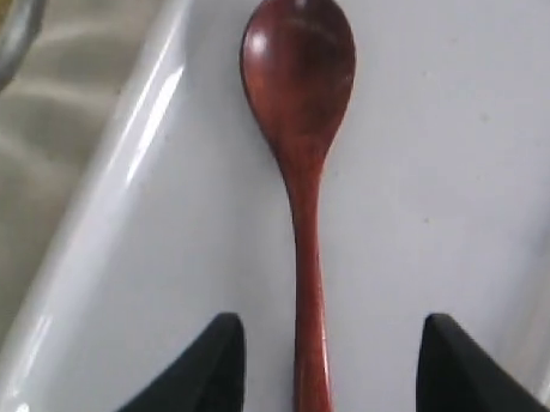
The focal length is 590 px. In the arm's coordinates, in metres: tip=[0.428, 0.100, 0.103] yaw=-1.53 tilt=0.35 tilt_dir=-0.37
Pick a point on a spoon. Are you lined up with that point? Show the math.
Spoon: at (297, 50)
Where the gripper would land: (290, 271)
Gap right in the image ≈ 0.000 m
Gap up in the image ≈ 0.081 m
Image right, in the arm's axes = (cos(yaw), sin(yaw)) = (cos(-1.53), sin(-1.53)) = (0.041, -0.999)
Image up, in the arm's axes = (-sin(yaw), cos(yaw)) = (0.999, 0.041)
Move = gap right * image right + gap up * image up = 0.000 * (0.041, -0.999) + 0.081 * (0.999, 0.041) = (0.081, 0.003) m
New position = tip + move = (0.428, 0.100) + (0.081, 0.003) = (0.509, 0.103) m
Length of the move = sqrt(0.081^2 + 0.003^2) = 0.081 m
Lined up (within 0.02 m)? 0.081 >= 0.02, so no
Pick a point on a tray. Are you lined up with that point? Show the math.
Tray: at (521, 77)
Where the gripper would land: (290, 271)
Gap right in the image ≈ 0.092 m
Gap up in the image ≈ 0.078 m
Image right, in the arm's axes = (cos(yaw), sin(yaw)) = (cos(-1.53), sin(-1.53)) = (0.041, -0.999)
Image up, in the arm's axes = (-sin(yaw), cos(yaw)) = (0.999, 0.041)
Move = gap right * image right + gap up * image up = 0.092 * (0.041, -0.999) + 0.078 * (0.999, 0.041) = (0.082, -0.089) m
New position = tip + move = (0.428, 0.100) + (0.082, -0.089) = (0.510, 0.011) m
Length of the move = sqrt(0.082^2 + (-0.089)^2) = 0.121 m
Lined up (within 0.02 m)? 0.121 >= 0.02, so no
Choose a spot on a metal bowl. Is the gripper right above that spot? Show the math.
Metal bowl: at (18, 32)
Where the gripper would land: (290, 271)
Gap right in the image ≈ -0.096 m
Gap up in the image ≈ 0.084 m
Image right, in the arm's axes = (cos(yaw), sin(yaw)) = (cos(-1.53), sin(-1.53)) = (0.041, -0.999)
Image up, in the arm's axes = (-sin(yaw), cos(yaw)) = (0.999, 0.041)
Move = gap right * image right + gap up * image up = -0.096 * (0.041, -0.999) + 0.084 * (0.999, 0.041) = (0.080, 0.099) m
New position = tip + move = (0.428, 0.100) + (0.080, 0.099) = (0.508, 0.199) m
Length of the move = sqrt(0.080^2 + 0.099^2) = 0.127 m
Lined up (within 0.02 m)? 0.127 >= 0.02, so no
